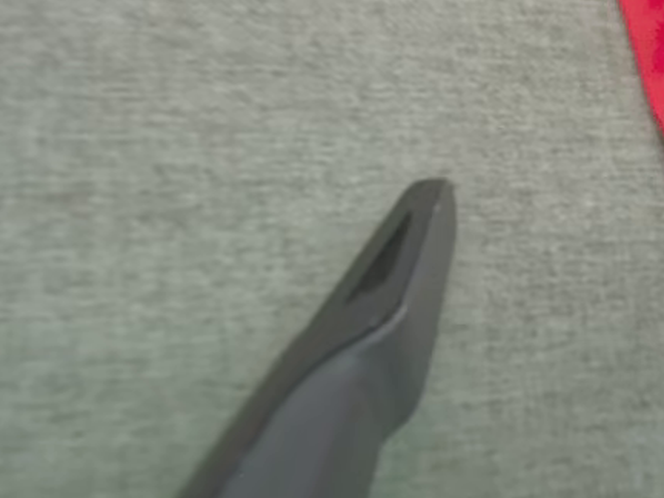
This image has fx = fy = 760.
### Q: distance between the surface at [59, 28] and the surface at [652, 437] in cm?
~9.8 centimeters

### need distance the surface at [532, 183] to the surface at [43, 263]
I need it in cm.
About 6.2 centimeters.

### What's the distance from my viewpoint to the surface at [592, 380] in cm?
It's about 10.2 centimeters away.

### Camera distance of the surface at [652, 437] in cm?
Somewhere near 10.1 centimeters.

